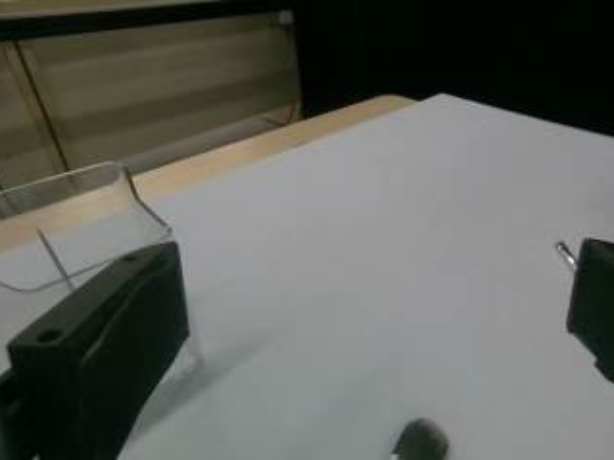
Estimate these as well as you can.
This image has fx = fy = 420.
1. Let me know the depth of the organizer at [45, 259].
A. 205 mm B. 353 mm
A.
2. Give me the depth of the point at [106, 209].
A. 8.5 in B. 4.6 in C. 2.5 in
A.
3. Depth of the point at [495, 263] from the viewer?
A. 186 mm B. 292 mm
B.
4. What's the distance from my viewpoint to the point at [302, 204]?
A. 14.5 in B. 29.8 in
A.
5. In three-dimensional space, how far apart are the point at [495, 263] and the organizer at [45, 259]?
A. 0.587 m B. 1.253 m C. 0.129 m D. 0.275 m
D.
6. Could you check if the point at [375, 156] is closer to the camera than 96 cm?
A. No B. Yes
B.
